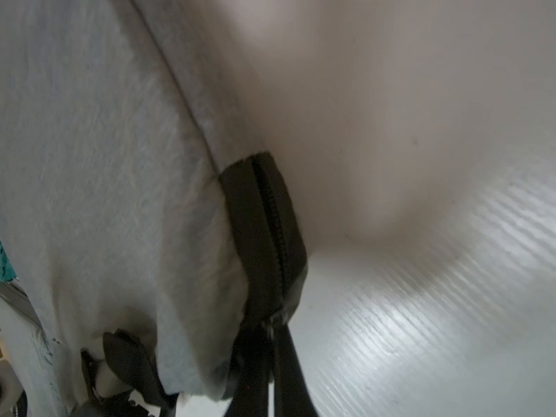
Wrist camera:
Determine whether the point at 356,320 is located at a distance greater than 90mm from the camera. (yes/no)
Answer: yes
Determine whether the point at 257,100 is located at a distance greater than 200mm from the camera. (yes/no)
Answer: no
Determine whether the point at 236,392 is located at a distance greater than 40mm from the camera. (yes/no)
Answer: yes
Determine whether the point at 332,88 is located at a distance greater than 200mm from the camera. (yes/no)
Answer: no
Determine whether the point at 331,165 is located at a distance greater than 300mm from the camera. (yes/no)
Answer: no
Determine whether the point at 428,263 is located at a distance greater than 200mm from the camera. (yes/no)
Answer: no
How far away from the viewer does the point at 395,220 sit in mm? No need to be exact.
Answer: 101
